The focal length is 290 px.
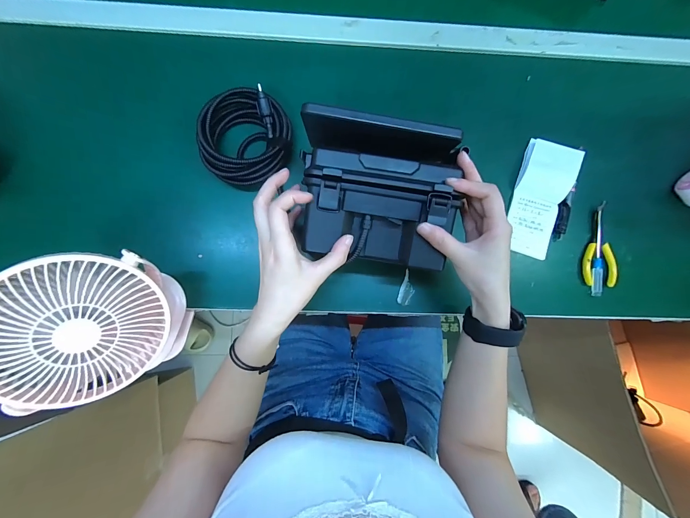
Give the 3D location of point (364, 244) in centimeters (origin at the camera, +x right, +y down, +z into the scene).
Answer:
(2.2, -1.6, 32.9)

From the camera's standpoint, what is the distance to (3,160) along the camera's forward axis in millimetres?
409

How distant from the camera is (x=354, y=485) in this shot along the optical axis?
9.57 inches

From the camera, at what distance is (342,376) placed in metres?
0.50

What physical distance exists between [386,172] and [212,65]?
0.36 metres

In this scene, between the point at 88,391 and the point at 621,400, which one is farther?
the point at 621,400

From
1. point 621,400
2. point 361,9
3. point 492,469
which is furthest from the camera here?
point 361,9

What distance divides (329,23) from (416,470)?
1.859 feet

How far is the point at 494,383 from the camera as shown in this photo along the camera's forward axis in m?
0.35

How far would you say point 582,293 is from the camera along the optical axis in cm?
42.0

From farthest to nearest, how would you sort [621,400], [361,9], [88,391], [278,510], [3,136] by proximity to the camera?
[361,9] → [621,400] → [3,136] → [88,391] → [278,510]

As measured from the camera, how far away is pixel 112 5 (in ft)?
1.51

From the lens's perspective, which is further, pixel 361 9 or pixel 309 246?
pixel 361 9

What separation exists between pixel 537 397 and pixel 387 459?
3.127ft

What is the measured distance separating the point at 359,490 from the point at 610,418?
2.654 feet

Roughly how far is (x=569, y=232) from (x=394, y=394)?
0.35 meters

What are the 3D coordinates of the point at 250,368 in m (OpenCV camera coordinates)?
(-0.106, 0.122, 0.327)

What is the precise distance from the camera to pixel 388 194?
31.5cm

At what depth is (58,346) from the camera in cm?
26.9

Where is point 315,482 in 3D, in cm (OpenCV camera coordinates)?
(-2.5, 18.5, 24.2)

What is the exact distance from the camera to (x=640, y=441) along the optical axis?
643 mm

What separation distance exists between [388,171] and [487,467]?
1.169ft
